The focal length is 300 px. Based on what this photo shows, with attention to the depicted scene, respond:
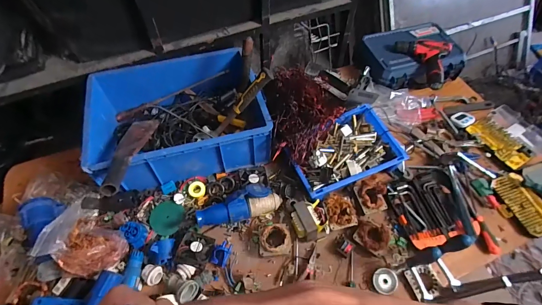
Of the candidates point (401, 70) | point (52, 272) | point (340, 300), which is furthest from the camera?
point (401, 70)

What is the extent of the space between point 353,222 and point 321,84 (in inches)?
15.82

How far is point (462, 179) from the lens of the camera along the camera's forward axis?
91.3 centimetres

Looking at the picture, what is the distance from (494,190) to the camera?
2.919 ft

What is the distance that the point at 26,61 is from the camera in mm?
825

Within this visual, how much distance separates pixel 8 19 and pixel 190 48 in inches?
19.68

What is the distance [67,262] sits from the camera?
0.651 m

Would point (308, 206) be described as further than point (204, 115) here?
No

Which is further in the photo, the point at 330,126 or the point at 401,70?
the point at 401,70

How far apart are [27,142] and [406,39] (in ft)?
4.983

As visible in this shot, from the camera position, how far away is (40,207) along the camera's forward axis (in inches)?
30.32

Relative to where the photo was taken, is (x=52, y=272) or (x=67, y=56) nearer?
(x=52, y=272)

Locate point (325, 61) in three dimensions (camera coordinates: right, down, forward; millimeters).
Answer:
(291, -492, 1621)

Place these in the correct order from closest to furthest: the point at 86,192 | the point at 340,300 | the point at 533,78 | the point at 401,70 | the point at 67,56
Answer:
the point at 340,300
the point at 86,192
the point at 67,56
the point at 401,70
the point at 533,78

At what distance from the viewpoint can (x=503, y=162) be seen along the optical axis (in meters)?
0.963

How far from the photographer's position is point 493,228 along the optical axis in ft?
2.849

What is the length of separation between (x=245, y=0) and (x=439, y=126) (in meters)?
0.778

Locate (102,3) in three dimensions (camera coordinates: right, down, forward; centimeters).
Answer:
(-46.6, -41.2, 83.4)

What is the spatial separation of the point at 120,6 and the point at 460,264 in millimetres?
1191

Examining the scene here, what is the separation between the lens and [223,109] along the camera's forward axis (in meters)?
1.022

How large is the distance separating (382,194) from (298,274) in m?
0.320

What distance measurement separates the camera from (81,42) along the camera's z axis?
89.5cm

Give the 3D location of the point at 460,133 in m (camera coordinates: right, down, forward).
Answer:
(0.635, -0.064, 1.008)
